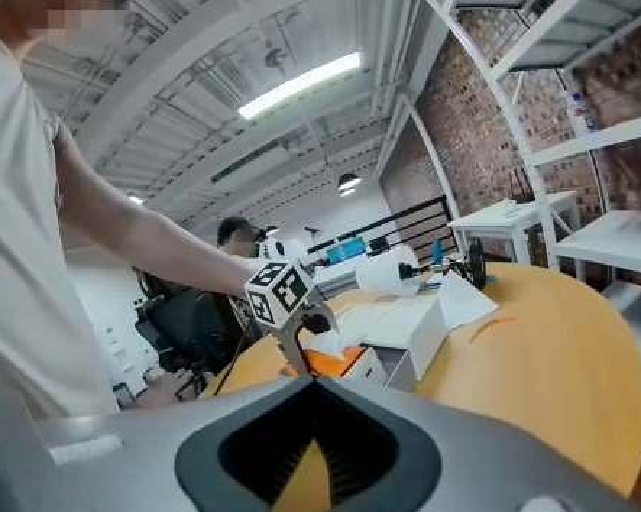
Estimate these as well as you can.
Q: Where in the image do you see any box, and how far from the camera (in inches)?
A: 358,369, 10.6 inches
